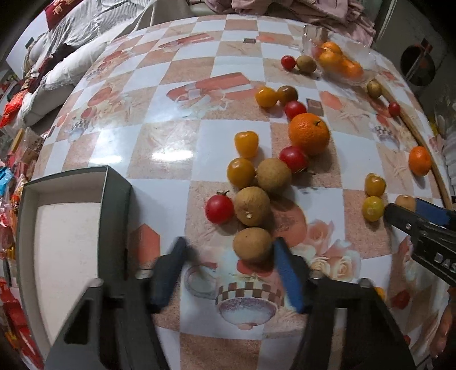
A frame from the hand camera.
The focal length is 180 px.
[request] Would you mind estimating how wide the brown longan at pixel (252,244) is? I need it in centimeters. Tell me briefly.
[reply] To fit around the brown longan at pixel (252,244), the fingers should spread 2.6 cm.
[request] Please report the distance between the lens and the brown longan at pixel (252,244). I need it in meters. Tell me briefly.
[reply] The camera sees the brown longan at pixel (252,244) at a depth of 0.107 m.
